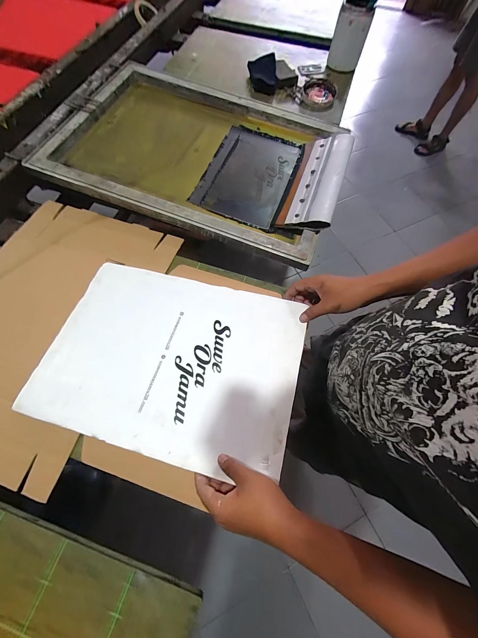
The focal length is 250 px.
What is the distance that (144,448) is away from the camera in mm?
363

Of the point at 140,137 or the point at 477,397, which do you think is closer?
the point at 477,397

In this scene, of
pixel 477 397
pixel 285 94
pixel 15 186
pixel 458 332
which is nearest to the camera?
pixel 477 397

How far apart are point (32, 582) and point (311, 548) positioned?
0.364 metres

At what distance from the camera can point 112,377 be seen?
415 mm

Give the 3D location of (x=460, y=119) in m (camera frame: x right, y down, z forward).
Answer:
(1.665, -1.503, 1.918)

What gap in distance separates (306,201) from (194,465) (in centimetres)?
54.5

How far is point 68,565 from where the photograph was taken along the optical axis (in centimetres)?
34.0

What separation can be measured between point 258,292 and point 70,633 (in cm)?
53.0

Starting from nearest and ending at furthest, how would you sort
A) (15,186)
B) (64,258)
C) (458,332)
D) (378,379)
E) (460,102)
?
(458,332) → (378,379) → (64,258) → (15,186) → (460,102)

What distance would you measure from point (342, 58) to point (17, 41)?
120.3 centimetres

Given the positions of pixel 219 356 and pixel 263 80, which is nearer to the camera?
pixel 219 356

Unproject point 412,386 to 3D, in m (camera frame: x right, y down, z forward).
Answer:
(0.175, 0.069, 0.258)

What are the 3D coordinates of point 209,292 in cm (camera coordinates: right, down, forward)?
(-5.5, -4.9, 47.7)

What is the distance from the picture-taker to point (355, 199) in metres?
1.863

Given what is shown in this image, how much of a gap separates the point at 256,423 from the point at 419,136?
2787 millimetres

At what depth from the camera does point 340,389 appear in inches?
14.21

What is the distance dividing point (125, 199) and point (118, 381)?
1.261 feet

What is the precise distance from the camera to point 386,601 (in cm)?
24.5

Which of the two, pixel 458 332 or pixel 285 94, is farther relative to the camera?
pixel 285 94

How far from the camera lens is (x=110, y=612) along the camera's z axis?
323 millimetres

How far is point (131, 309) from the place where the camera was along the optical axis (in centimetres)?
46.4

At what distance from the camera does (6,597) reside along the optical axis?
32.3cm
